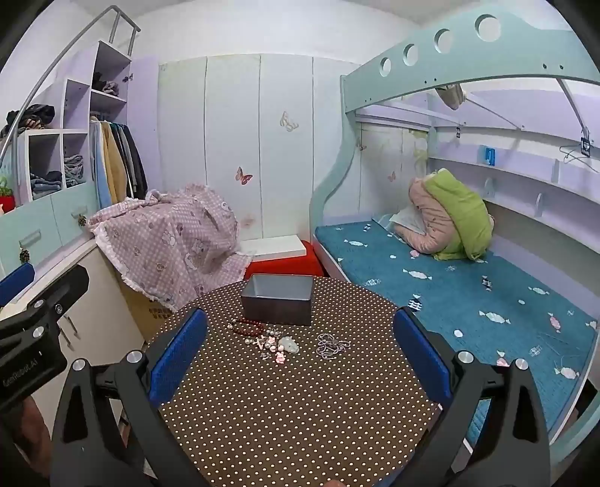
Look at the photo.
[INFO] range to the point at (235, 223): 57.2 inches
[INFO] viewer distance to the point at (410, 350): 3.4 inches
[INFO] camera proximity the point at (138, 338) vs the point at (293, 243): The point at (138, 338)
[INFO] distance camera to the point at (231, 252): 58.4 inches
